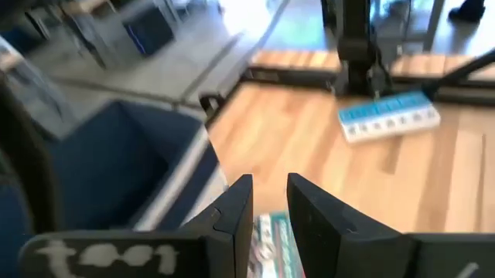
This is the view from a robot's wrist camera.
**Question:** Looking at this frame, how far are the fingertips from the packet at pixel (271, 239)? A rough figure will do.
**Answer:** 0.37 m

